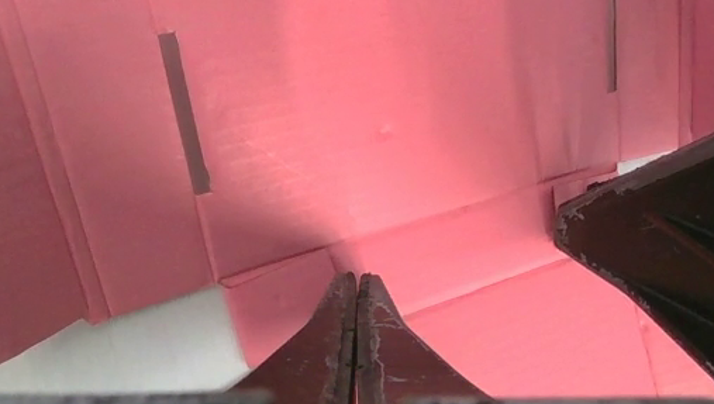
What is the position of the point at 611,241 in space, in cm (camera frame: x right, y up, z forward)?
(6.4, -1.0, 15.0)

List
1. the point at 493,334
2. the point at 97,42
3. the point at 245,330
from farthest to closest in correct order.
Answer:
the point at 493,334
the point at 245,330
the point at 97,42

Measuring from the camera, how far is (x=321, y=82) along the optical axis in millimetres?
143

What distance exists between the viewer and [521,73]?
163 mm

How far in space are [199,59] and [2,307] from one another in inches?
2.49

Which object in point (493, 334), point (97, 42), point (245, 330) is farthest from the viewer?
point (493, 334)

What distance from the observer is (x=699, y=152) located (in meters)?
0.120

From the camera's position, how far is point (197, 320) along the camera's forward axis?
0.140m

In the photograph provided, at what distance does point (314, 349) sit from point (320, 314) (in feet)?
0.060

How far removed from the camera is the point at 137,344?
0.136m

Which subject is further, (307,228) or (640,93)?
(640,93)

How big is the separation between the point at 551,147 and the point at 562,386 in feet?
0.235

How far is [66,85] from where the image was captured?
12.1 centimetres

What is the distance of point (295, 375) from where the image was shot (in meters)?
0.084

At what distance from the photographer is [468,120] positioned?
0.523 feet

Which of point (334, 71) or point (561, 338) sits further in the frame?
point (561, 338)

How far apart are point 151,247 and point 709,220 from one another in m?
0.118

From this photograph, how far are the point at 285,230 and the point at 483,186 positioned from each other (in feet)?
0.184

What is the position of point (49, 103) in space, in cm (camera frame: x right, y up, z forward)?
(-6.1, 1.9, 12.0)

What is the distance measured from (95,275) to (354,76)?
7.4 centimetres

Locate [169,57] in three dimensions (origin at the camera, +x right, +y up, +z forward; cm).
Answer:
(-4.0, 3.1, 12.9)

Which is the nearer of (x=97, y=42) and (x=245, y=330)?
(x=97, y=42)

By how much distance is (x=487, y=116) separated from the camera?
0.161m
